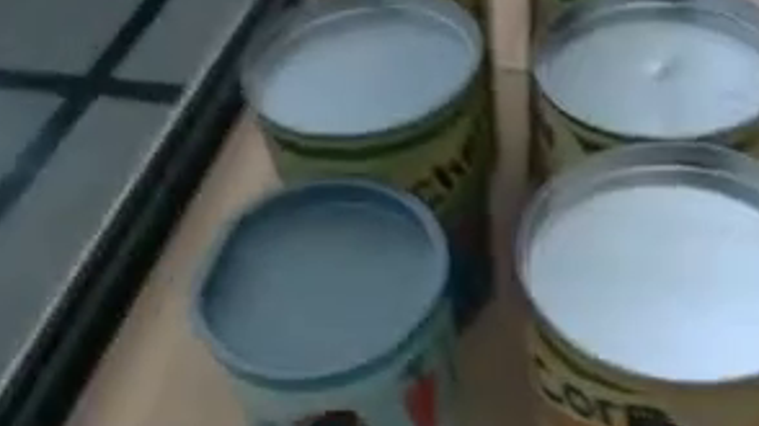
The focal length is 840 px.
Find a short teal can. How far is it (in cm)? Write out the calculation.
Location: (321, 308)
Edge pixels: (212, 354), (452, 343)
Size in pixels = sqrt((452 - 212)^2 + (354 - 343)^2) = 240 px
Physical size ≈ 5.5 cm
Depth = focal length * physical size / size in pixels = 840 * 5.5 / 240 = 19.2 cm
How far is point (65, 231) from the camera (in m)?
1.603
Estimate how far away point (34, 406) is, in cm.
31.3
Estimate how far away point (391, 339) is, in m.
0.183
